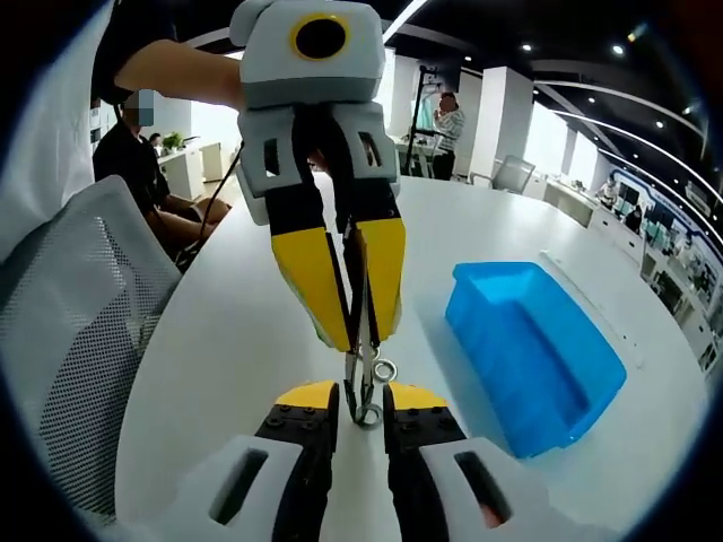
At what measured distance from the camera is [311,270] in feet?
0.274

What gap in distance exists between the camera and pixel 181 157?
2126 millimetres

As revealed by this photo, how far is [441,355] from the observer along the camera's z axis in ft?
0.589

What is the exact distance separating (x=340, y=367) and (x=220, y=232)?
28.7 cm

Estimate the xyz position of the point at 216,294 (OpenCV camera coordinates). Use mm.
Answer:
(-149, 18, 211)

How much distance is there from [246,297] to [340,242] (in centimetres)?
14.8

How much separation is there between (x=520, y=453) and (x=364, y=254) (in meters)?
0.165

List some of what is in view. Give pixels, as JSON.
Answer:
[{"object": "tweezers", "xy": [360, 364]}]

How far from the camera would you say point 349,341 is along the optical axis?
3.32 inches

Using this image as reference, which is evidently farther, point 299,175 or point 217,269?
point 217,269

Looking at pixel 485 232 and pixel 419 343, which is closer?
pixel 419 343

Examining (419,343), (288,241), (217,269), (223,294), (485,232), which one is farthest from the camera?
(485,232)

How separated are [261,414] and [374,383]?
81 mm

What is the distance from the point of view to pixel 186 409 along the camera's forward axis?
11.3 centimetres

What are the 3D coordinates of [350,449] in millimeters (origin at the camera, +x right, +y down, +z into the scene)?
(-7, 104, 115)

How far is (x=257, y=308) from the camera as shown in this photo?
0.203 metres

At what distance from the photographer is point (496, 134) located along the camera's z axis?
3017 mm

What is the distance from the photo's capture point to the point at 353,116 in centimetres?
10.9
